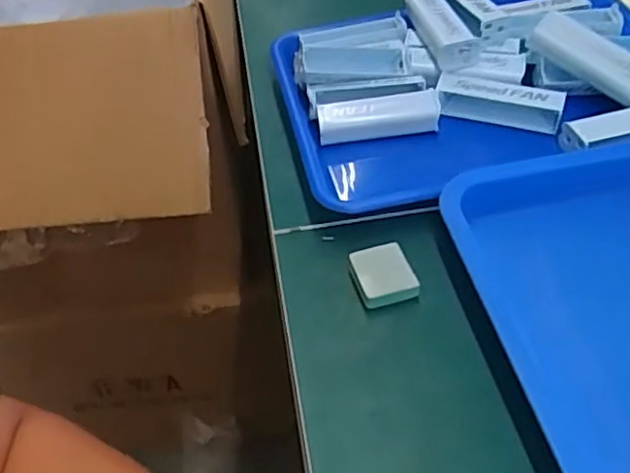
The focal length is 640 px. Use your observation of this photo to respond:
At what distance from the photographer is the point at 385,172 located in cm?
57.2

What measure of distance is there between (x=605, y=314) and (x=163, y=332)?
561 mm

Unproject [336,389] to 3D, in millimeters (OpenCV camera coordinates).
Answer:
(12, 94, 405)

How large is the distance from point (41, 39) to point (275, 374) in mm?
610

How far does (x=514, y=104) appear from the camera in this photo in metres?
0.55

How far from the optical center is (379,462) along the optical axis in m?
0.37

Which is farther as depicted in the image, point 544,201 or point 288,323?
point 544,201

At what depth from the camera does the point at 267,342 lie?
0.89 meters

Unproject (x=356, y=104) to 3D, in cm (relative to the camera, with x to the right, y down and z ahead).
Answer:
(3.5, -11.5, 55.5)

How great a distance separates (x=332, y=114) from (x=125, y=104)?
0.18m

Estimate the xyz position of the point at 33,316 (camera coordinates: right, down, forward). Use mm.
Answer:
(-370, 106, 817)

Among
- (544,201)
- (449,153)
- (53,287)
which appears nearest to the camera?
(544,201)

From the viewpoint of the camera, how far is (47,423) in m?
0.35

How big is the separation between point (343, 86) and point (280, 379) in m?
0.54

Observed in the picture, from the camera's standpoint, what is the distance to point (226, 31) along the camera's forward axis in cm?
88.6

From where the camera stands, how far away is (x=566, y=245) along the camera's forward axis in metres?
0.50

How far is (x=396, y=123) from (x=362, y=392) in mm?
239

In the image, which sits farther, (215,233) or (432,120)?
(215,233)

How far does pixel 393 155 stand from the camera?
22.12 inches

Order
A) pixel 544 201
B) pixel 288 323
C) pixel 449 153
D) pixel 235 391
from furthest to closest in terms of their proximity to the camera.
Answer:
pixel 235 391, pixel 449 153, pixel 544 201, pixel 288 323

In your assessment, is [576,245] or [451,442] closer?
[451,442]

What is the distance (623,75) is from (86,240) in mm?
467

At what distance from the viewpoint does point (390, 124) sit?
1.780ft
